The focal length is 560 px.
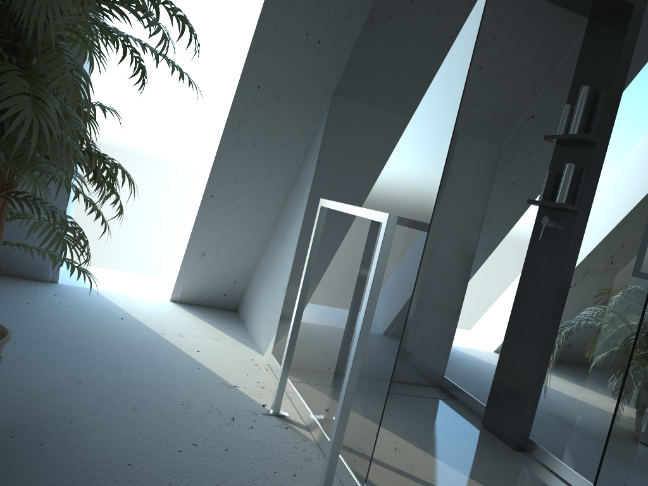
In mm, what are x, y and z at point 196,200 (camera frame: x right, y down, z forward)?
(-748, -251, 3294)

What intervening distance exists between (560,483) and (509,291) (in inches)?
35.4

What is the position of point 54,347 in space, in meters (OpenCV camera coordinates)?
(-1.13, 0.44, 2.35)

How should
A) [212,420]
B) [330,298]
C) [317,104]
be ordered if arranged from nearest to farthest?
[212,420], [330,298], [317,104]

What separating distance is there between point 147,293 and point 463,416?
209 centimetres

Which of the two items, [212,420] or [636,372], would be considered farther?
[212,420]

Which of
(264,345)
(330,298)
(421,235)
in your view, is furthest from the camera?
(264,345)

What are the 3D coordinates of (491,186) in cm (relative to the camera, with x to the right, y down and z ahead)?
(91, -31, 305)

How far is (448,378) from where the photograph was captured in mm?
3082

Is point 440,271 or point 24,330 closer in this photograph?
point 24,330

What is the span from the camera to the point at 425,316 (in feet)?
9.97

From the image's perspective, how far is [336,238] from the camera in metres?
2.26

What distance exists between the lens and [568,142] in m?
2.46

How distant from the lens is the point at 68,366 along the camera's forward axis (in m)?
2.19

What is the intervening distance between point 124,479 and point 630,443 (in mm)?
1432

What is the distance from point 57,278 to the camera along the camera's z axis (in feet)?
11.0

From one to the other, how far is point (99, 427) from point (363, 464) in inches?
32.8

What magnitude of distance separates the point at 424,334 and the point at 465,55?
1796 mm

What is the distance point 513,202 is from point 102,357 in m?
2.08

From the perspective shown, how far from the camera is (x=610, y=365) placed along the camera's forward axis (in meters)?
2.13

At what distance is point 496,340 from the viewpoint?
277 centimetres

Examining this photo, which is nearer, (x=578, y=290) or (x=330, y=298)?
(x=330, y=298)

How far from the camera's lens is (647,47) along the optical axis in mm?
2257
